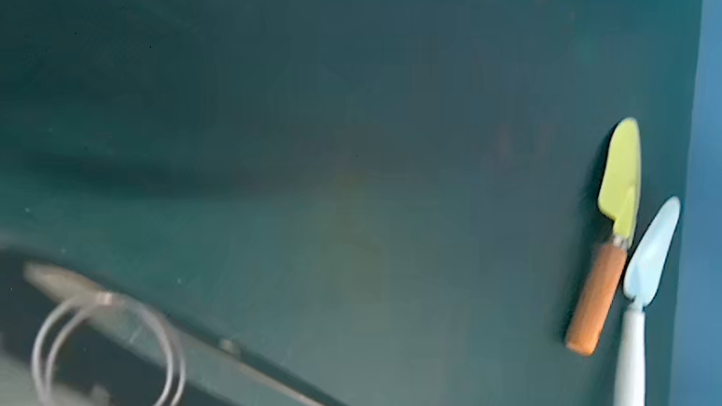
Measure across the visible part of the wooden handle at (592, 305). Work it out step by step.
Physical size ≈ 8.2 cm
Endpoints: (576, 352), (615, 243)
Size in the image = √((615 - 576)² + (352 - 243)²) = 116 px
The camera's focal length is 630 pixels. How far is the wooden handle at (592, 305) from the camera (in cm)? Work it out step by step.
Distance = focal length × physical size / size in the image = 630 × 8.2 / 116 = 44.5 cm
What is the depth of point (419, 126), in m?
0.328
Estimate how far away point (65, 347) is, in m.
0.211
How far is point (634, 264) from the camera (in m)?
0.524
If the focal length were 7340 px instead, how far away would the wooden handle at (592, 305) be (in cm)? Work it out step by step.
Distance = focal length × physical size / size in the image = 7340 × 8.2 / 116 = 518.9 cm
